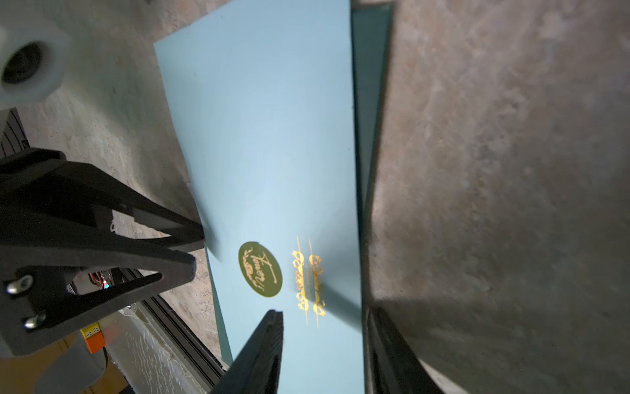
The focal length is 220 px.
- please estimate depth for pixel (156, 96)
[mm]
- It's about 133 millimetres away.
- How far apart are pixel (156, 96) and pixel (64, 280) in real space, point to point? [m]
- ~0.103 metres
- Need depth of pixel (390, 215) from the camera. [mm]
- About 79 millimetres.
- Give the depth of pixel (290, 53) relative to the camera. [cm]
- It's 8.0 centimetres away.
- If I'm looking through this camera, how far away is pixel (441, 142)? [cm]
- That's 6.5 centimetres.
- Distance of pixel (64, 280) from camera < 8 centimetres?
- no
